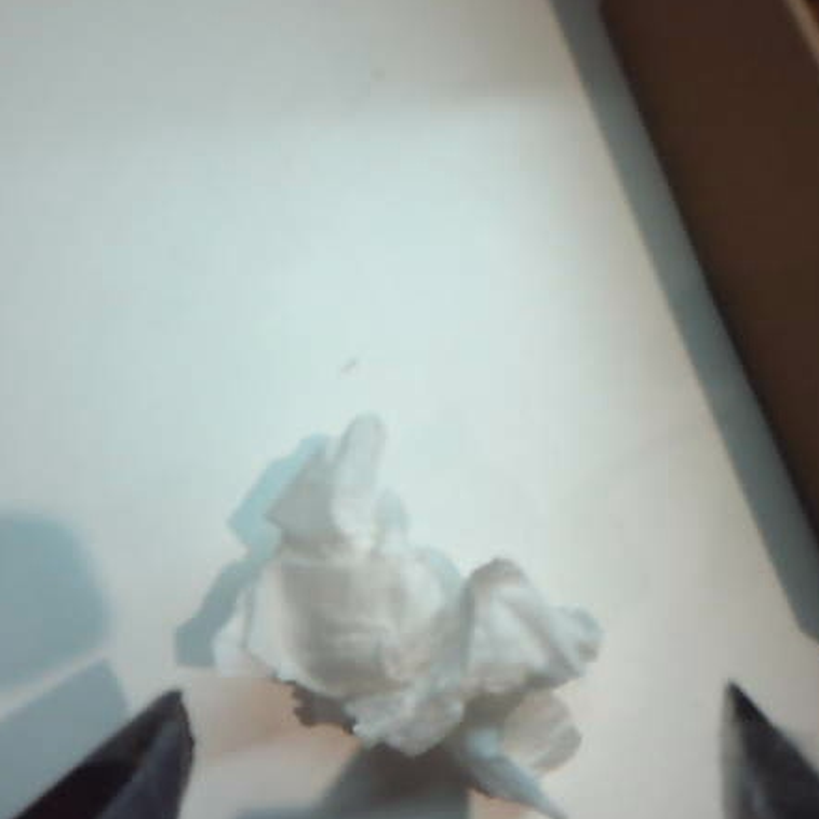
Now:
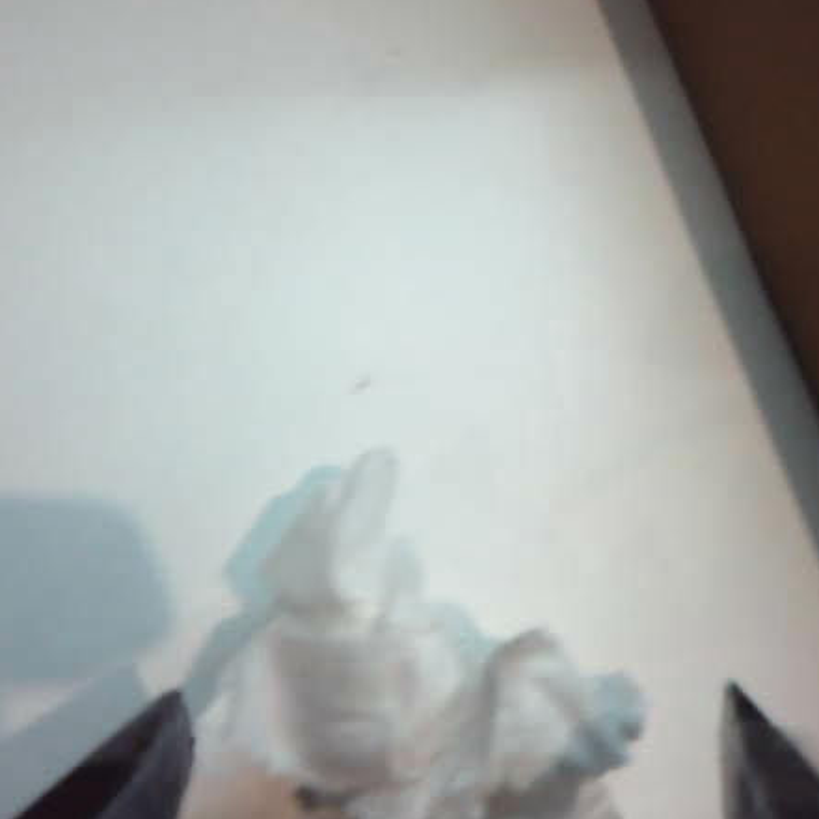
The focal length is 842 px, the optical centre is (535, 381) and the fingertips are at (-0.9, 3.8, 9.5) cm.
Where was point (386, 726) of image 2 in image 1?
[380, 637]
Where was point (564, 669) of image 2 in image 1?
[531, 595]
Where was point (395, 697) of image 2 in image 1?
[388, 614]
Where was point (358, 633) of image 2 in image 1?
[355, 561]
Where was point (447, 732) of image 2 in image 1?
[432, 645]
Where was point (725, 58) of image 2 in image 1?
[675, 90]
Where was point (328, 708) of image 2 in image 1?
[330, 622]
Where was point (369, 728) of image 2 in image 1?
[366, 639]
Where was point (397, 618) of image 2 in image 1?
[388, 550]
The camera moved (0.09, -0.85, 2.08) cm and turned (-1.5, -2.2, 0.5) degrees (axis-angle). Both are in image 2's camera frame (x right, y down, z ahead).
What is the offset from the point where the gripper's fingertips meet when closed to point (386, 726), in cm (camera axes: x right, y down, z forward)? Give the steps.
In image 1: (380, 637)
Lens distortion: small
Without the rotation = (380, 637) rotated by (1.5, 2.2, -0.5) degrees = (416, 613)
Shift in y = 613 - 726 = -113 px
Pixels from centre = 613 - 381 = 232 px
Depth = (focal length × move down - pixels from centre × move ahead) / shift = (842 × (-0.85) - 232 × 2.08) / (-113) = (-715.7 - 482.56) / (-113) = -1198.26 / (-113) = 10.6 cm
Right of the camera = (x - centre x) × depth / focal length = (386 - 535) × 10.6 / 842 = -1.9 cm
Down from the camera = (y - centre y) × depth / focal length = (726 - 381) × 10.6 / 842 = 4.3 cm
Offset = (right, down, depth) - fingertips = (-1.9, 4.3, 10.6) - (-0.9, 3.8, 9.5) = (-1.0, 0.5, 1.1) cm
Would the fingertips close on that exact spot? maybe
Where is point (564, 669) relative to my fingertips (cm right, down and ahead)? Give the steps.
In image 1: (531, 595)
Lens distortion: small
Without the rotation = (531, 595) rotated by (1.5, 2.2, -0.5) degrees = (565, 572)
Shift in y = 572 - 669 = -97 px
Pixels from centre = 572 - 381 = 191 px
Depth = (focal length × move down - pixels from centre × move ahead) / shift = (842 × (-0.85) - 191 × 2.08) / (-97) = (-715.7 - 397.28) / (-97) = -1112.98 / (-97) = 11.5 cm
Right of the camera = (x - centre x) × depth / focal length = (564 - 535) × 11.5 / 842 = 0.4 cm
Down from the camera = (y - centre y) × depth / focal length = (669 - 381) × 11.5 / 842 = 3.9 cm
Offset = (right, down, depth) - fingertips = (0.4, 3.9, 11.5) - (-0.9, 3.8, 9.5) = (1.3, 0.1, 2.0) cm
Would the fingertips close on that exact spot? no
